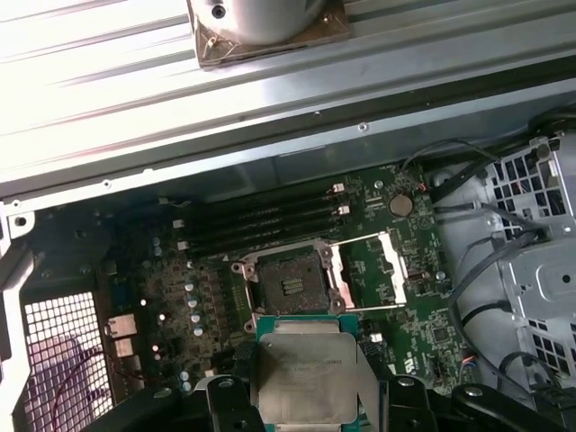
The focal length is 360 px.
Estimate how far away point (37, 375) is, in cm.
21.9
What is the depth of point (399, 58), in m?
0.36
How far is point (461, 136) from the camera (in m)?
0.29
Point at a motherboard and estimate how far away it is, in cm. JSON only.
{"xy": [346, 243], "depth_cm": 33.0}
